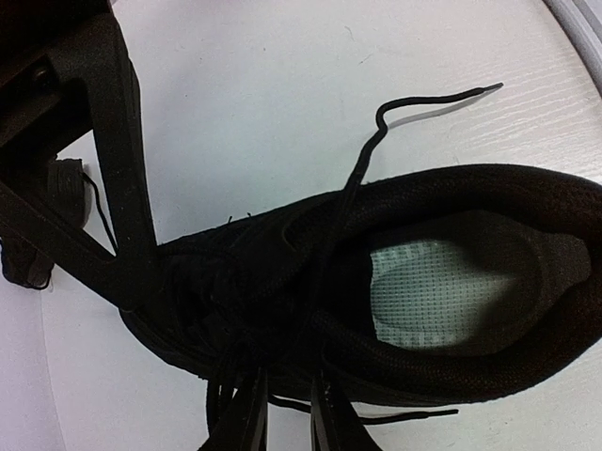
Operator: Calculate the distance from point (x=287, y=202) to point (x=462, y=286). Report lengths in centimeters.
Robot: 13
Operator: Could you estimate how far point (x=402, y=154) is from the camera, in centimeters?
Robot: 18
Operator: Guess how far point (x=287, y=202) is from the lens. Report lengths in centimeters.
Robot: 21
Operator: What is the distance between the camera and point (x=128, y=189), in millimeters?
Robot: 77
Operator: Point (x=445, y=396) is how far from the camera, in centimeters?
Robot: 7
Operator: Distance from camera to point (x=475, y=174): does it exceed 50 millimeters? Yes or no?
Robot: yes
